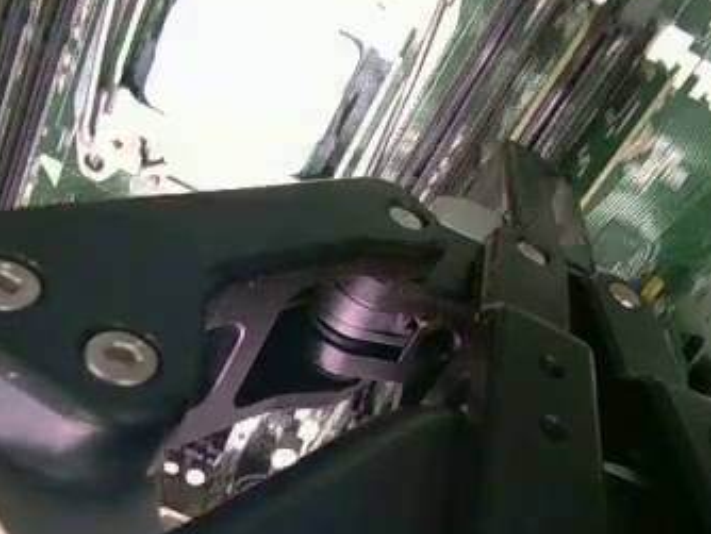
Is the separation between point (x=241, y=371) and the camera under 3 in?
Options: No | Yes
No
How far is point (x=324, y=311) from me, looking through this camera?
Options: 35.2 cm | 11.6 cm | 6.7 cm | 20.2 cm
11.6 cm
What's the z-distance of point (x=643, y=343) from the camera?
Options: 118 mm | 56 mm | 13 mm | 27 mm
118 mm
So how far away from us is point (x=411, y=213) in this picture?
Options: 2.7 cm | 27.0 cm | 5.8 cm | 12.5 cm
12.5 cm
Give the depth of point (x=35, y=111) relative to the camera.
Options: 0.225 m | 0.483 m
0.225 m
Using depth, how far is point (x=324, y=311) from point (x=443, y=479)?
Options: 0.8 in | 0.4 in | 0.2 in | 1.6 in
1.6 in
